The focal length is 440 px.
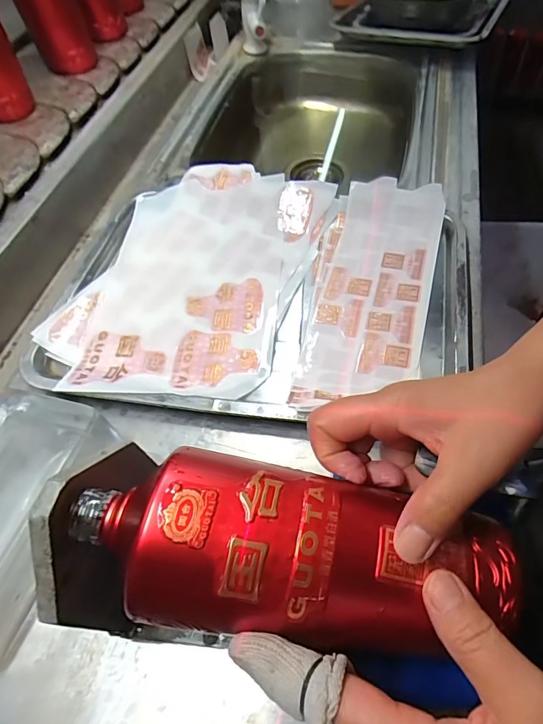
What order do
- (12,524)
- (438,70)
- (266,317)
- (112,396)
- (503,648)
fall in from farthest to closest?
1. (438,70)
2. (266,317)
3. (112,396)
4. (12,524)
5. (503,648)

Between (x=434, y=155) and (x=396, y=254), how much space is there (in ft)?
0.690

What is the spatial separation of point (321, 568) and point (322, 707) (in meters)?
0.049

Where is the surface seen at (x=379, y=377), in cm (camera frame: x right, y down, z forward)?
(9.8, 1.6, 37.4)

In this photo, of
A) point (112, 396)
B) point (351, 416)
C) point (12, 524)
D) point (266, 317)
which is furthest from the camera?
point (266, 317)

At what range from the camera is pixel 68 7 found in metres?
0.694

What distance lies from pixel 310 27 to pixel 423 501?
0.902 m

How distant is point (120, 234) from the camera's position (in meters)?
0.522

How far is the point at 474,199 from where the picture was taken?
1.669 ft

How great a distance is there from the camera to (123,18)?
816 mm

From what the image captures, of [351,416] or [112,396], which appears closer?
[351,416]

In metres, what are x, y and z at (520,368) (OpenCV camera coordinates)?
(0.131, 0.004, 0.211)

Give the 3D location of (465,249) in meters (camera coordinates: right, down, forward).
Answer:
(0.204, -0.115, 0.439)

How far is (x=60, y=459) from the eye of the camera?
33.0 cm

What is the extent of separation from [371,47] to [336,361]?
0.651 metres

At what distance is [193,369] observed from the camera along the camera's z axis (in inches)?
16.07

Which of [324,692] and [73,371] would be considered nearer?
[324,692]

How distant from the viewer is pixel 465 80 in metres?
0.692

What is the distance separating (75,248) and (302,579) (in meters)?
0.529

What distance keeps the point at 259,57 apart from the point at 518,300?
0.984 m

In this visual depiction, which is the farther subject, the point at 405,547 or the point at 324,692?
the point at 405,547

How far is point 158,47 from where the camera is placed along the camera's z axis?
78.0 cm

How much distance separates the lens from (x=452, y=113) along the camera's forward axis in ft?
2.092
